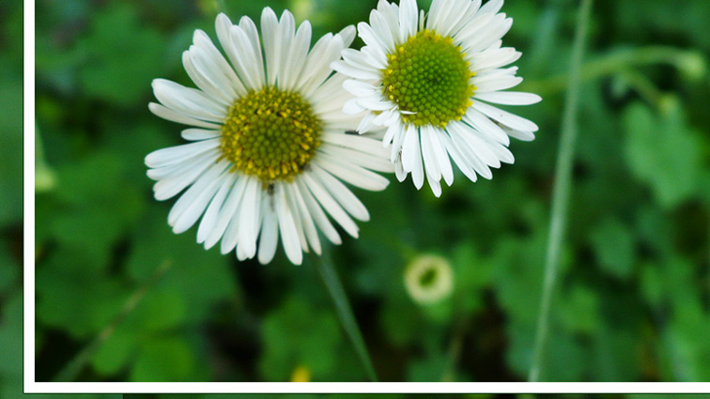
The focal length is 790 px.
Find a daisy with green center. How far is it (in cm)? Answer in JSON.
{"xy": [264, 141], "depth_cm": 6.8}
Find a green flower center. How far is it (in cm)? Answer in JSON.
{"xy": [270, 134], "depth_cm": 6.8}
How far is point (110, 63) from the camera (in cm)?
10.1
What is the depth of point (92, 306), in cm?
9.0
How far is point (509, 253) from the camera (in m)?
0.100
